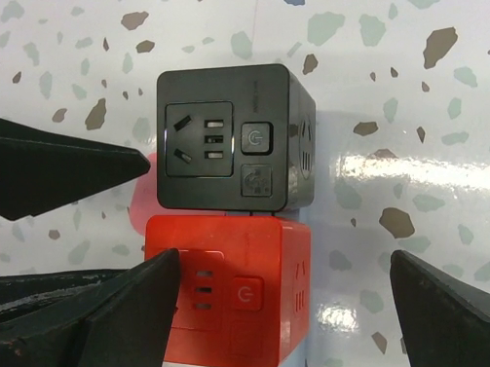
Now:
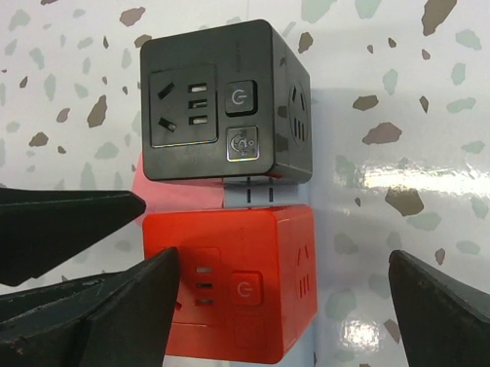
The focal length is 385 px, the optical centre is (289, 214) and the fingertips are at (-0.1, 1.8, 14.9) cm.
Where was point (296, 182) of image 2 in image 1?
[299, 207]
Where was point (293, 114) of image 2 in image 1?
[302, 148]
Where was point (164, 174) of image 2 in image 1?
[178, 203]
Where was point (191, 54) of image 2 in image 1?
[209, 90]
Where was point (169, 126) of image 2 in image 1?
[184, 157]
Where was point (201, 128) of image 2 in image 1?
[216, 163]
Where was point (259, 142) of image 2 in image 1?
[273, 182]
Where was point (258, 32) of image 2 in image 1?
[276, 76]
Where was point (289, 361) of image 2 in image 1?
out of view
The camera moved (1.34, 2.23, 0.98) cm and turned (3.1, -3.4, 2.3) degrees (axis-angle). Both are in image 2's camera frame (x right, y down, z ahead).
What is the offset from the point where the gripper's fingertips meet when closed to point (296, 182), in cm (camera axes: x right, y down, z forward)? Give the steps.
In image 1: (299, 207)
Lens distortion: small
Corrected for the turn = (299, 207) rotated by (-3.1, 3.4, -2.3) degrees = (322, 227)
Disparity in y = 227 - 182 = 45 px
Pixels from centre = 227 - 214 = 13 px
Depth = (focal length * move down - pixels from centre * move ahead) / disparity = (385 * 2.23 - 13 * 0.98) / 45 = (858.55 - 12.74) / 45 = 845.81 / 45 = 18.8 cm
Right of the camera = (x - centre x) * depth / focal length = (296 - 289) * 18.8 / 385 = 0.3 cm
Down from the camera = (y - centre y) * depth / focal length = (182 - 214) * 18.8 / 385 = -1.6 cm
Offset = (right, down, depth) - fingertips = (0.3, -1.6, 18.8) - (-0.1, 1.8, 14.9) = (0.4, -3.4, 3.9) cm
Between the fingers? no
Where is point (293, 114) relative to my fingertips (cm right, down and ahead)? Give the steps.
In image 1: (302, 148)
Lens distortion: small
Corrected for the turn = (302, 148) rotated by (-3.1, 3.4, -2.3) degrees = (323, 168)
Disparity in y = 168 - 114 = 54 px
Pixels from centre = 168 - 214 = -46 px
Depth = (focal length * move down - pixels from centre * move ahead) / disparity = (385 * 2.23 - (-46) * 0.98) / 54 = (858.55 - (-45.08)) / 54 = 903.63 / 54 = 16.7 cm
Right of the camera = (x - centre x) * depth / focal length = (293 - 289) * 16.7 / 385 = 0.2 cm
Down from the camera = (y - centre y) * depth / focal length = (114 - 214) * 16.7 / 385 = -4.3 cm
Offset = (right, down, depth) - fingertips = (0.2, -4.3, 16.7) - (-0.1, 1.8, 14.9) = (0.3, -6.1, 1.8) cm
Between the fingers? no
